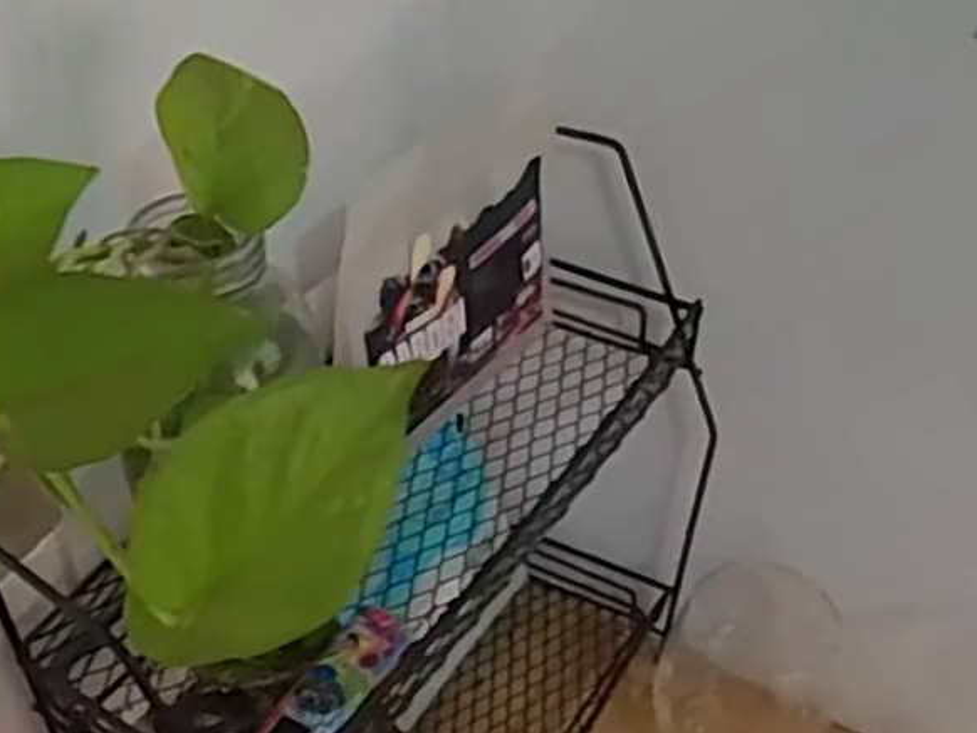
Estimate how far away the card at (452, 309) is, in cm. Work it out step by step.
Opposite edges: (359, 351), (543, 190)
True size ≈ 10.0 cm
Size in the image = sqrt((543 - 359)^2 + (351 - 190)^2) = 244 px
Focal length ≈ 1140 px
Depth = focal length * true size / size in the image = 1140 * 10.0 / 244 = 46.7 cm
